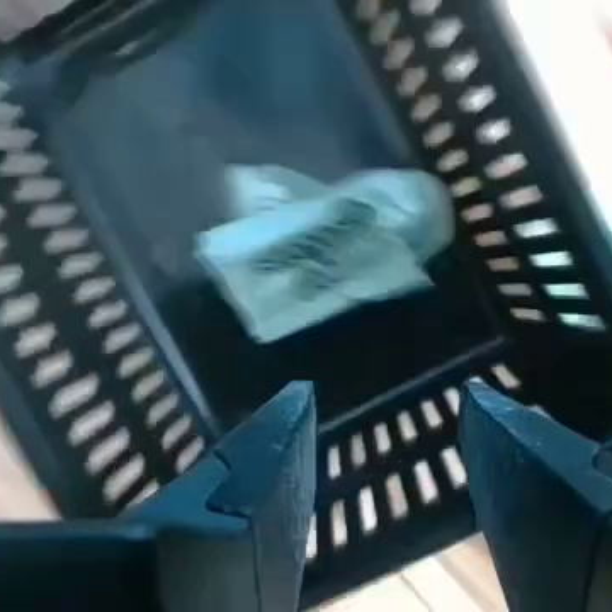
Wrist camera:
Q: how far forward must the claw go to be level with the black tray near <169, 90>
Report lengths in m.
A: 0.063m
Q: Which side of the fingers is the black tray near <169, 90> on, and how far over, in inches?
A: 2.2in left
